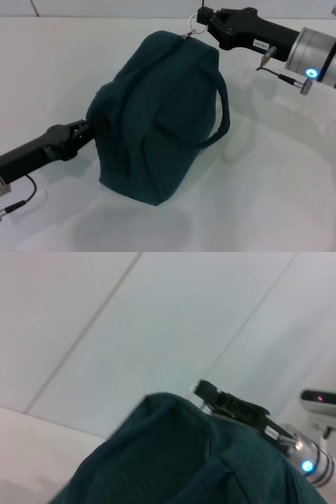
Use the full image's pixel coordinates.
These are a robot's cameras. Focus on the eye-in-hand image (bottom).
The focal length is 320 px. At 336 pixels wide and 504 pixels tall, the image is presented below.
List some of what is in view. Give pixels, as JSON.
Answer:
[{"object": "pink light", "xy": [320, 398]}, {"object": "blue bag", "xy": [173, 462]}]

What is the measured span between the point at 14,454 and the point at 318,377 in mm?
1228

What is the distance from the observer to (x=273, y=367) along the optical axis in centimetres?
98.6

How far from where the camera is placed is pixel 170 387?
70.1cm

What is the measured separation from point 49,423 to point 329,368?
1.211 m

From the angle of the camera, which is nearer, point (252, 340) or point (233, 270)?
point (233, 270)

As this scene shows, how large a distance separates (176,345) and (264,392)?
500 millimetres

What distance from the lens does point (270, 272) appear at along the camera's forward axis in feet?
2.378

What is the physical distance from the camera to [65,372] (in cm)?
51.5

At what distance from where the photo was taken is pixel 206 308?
2.119 feet

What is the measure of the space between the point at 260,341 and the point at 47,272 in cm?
59.2

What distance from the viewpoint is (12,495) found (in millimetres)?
328

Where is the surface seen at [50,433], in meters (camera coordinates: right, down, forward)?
(-0.185, 0.087, 0.521)

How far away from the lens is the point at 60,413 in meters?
0.552

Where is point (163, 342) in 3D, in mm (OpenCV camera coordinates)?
(-2, -72, 617)

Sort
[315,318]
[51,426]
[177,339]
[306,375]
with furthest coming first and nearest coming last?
[306,375]
[315,318]
[177,339]
[51,426]

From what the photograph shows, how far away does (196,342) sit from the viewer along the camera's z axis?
680 millimetres

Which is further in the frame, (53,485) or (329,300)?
(329,300)
